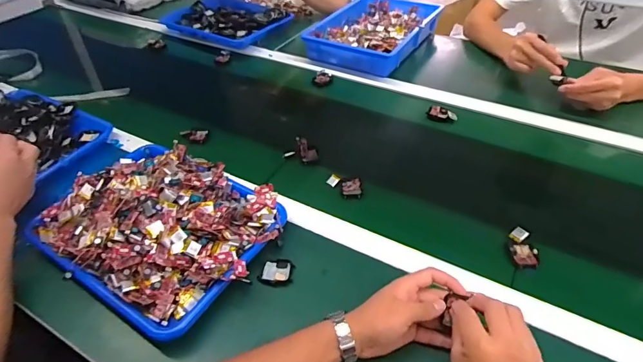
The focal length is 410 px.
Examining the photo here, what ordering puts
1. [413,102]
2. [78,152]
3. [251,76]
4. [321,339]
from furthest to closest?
[251,76] → [413,102] → [78,152] → [321,339]

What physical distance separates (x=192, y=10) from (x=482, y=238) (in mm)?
993

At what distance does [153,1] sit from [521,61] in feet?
3.601

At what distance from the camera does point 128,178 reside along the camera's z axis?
629mm

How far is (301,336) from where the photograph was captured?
437mm

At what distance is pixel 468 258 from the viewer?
59.8 centimetres

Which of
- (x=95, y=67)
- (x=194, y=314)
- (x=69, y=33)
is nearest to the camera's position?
(x=194, y=314)

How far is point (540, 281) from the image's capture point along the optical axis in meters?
1.226

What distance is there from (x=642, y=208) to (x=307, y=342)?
3.417ft

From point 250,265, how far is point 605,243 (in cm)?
103.3

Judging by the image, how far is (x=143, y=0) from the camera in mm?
1252

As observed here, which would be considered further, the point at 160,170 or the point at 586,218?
the point at 586,218

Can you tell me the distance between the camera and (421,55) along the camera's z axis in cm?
104.5

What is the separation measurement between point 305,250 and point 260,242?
0.063m

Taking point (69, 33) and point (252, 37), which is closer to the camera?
point (252, 37)

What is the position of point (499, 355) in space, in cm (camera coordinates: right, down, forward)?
(15.8, 15.6, 36.2)

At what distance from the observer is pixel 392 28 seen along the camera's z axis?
3.443 ft

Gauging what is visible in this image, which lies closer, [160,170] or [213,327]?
[213,327]

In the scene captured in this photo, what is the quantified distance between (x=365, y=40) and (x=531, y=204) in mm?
717

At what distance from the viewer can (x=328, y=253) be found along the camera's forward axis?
568 millimetres

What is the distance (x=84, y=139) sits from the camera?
0.776 metres

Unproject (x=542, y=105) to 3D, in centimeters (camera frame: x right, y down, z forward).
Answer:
(47.4, -16.1, 87.3)

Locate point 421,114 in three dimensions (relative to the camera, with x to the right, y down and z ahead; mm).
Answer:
(203, -135, 823)
